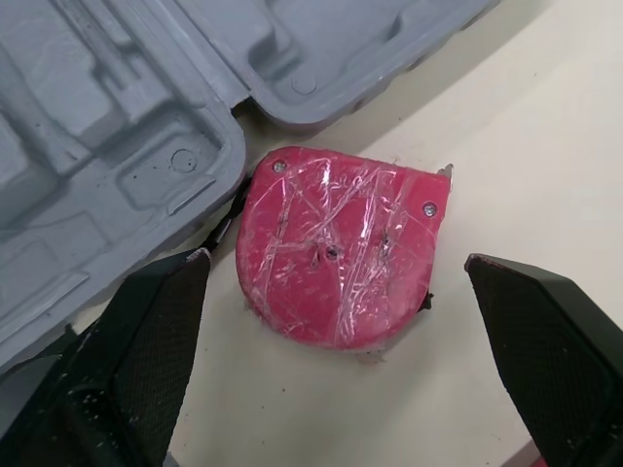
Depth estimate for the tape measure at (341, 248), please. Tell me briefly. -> The distance between the lens and the tape measure at (341, 248) is 10.7 cm.
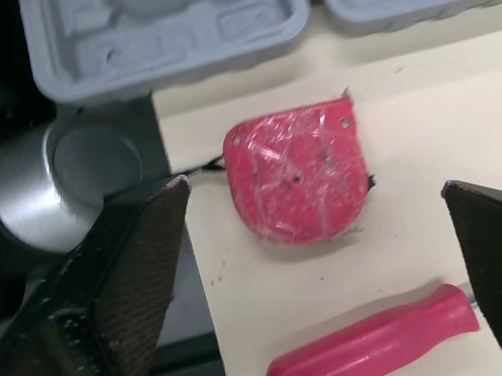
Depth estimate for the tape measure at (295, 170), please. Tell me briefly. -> The distance between the lens and the tape measure at (295, 170) is 14.8 cm.
